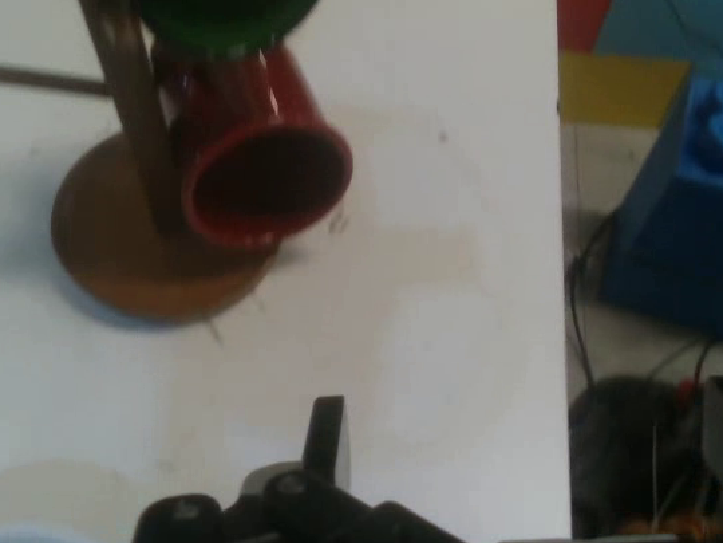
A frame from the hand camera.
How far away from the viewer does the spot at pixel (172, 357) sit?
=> 0.495 meters.
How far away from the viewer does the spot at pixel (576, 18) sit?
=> 1.127 meters.
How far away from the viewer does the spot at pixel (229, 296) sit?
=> 0.502 meters.
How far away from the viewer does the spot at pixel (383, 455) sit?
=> 0.472 meters.
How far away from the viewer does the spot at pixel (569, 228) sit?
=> 1.199 meters.
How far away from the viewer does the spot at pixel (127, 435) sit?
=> 0.472 meters.
